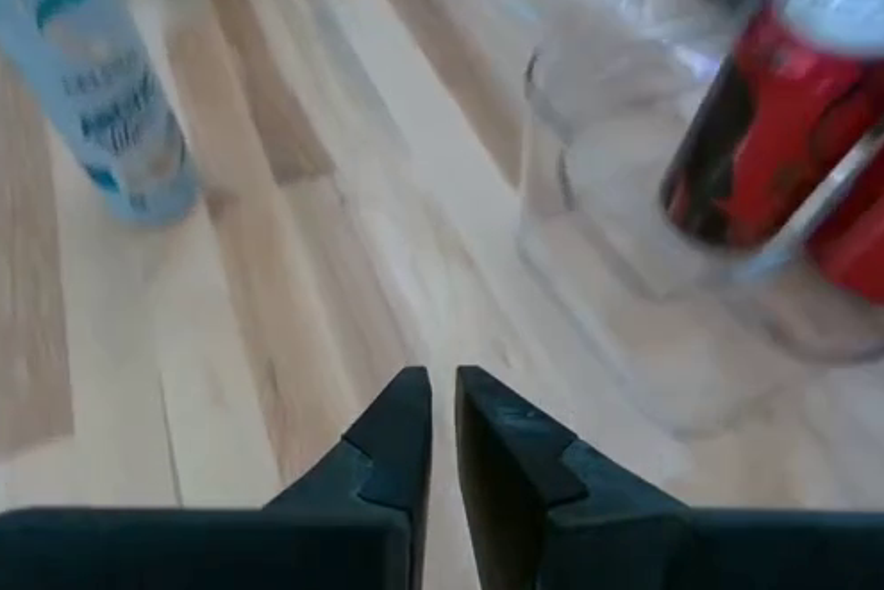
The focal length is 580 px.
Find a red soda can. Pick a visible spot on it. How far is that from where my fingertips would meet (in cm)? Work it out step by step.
Where the fingertips would meet: at (444, 391), depth: about 10.9 cm
Red soda can: at (818, 67), depth: about 23.3 cm
Ahead = object depth - fingertip depth = 23.3 - 10.9 = 12.4 cm
Right of the fingertips: about 16.4 cm
Down from the fingertips: about -11.0 cm
Straight-line distance = sqrt(ahead^2 + right^2 + down^2) = sqrt(12.4^2 + 16.4^2 + (-11.0)^2) = 23.3 cm
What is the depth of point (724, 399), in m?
0.273
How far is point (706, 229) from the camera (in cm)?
30.7
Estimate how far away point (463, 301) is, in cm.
30.8
